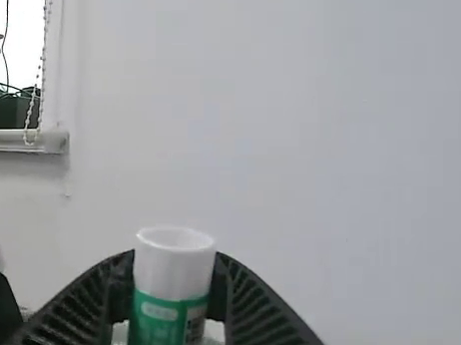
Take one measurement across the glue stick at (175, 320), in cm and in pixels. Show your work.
True size ≈ 1.9 cm
Edges: (130, 317), (204, 323)
Size in the image = √((204 - 130)² + (323 - 317)²) = 74 px
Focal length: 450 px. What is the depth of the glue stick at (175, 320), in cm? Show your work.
Depth = focal length × true size / size in the image = 450 × 1.9 / 74 = 11.6 cm
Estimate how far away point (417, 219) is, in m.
0.365
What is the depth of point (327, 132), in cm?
40.9
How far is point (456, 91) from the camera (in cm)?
35.1
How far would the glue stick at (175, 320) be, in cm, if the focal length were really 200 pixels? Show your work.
Depth = focal length × true size / size in the image = 200 × 1.9 / 74 = 5.1 cm
